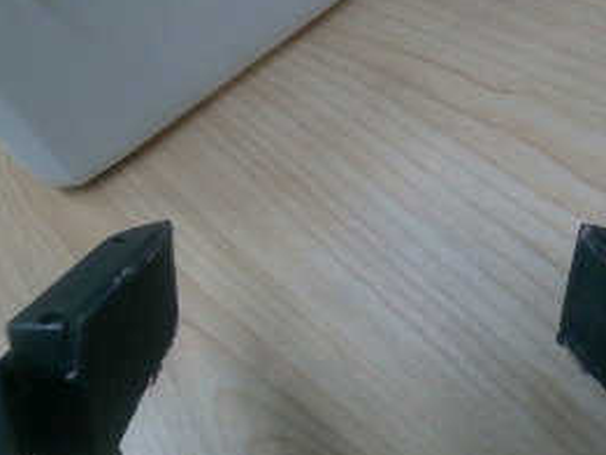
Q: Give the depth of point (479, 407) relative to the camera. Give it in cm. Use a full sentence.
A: Judging by eye, point (479, 407) is 11.1 centimetres from the camera.
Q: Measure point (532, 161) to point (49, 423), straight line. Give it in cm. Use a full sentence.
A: Taking depth into account, point (532, 161) and point (49, 423) are 13.8 centimetres apart.
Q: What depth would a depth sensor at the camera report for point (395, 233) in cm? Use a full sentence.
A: From where the picture was taken, point (395, 233) is about 14.3 centimetres away.
